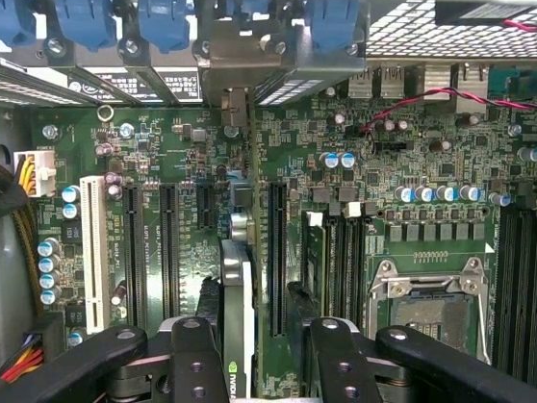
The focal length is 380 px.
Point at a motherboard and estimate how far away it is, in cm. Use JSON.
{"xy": [378, 215], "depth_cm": 22.4}
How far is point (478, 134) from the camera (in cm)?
22.5
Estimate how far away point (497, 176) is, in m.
0.23
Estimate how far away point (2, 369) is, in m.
0.17
